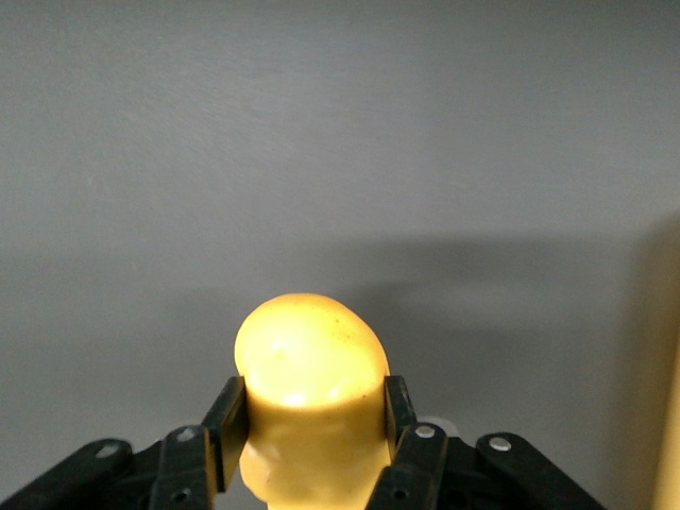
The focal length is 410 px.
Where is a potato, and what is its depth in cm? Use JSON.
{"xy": [307, 366], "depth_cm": 14.0}
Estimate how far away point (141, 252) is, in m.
0.267
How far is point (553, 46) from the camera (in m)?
0.239
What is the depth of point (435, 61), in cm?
24.2
